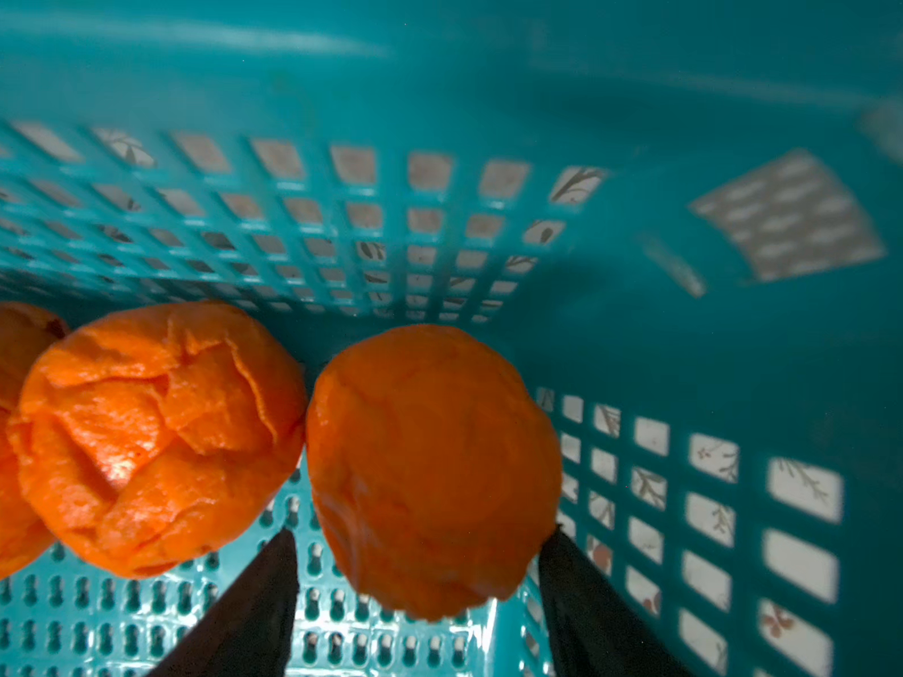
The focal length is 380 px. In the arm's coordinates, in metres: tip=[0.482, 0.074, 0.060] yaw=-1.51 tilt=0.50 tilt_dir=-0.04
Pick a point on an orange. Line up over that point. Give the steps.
Orange: at (158, 421)
Spot straight below the gripper: (427, 554)
Gap right in the image ~ -0.063 m
Gap up in the image ~ 0.032 m
Image right, in the arm's axes = (cos(yaw), sin(yaw)) = (cos(-1.51), sin(-1.51)) = (0.061, -0.998)
Image up, in the arm's axes = (-sin(yaw), cos(yaw)) = (0.998, 0.061)
Move = gap right * image right + gap up * image up = -0.063 * (0.061, -0.998) + 0.032 * (0.998, 0.061) = (0.028, 0.065) m
Target = tip + move = (0.482, 0.074) + (0.028, 0.065) = (0.510, 0.139) m
Distance to move = sqrt(0.028**2 + 0.065**2) = 0.071 m
Lined up before the move (within 0.02 m)? 0.071 >= 0.02, so no
